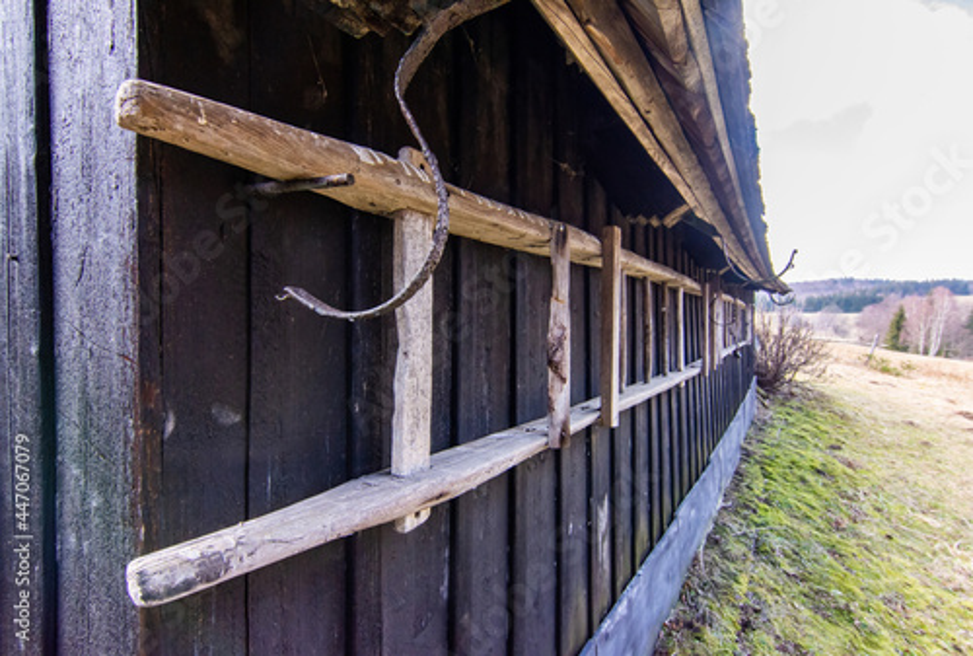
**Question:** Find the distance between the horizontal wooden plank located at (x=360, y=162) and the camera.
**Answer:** 4.3 feet

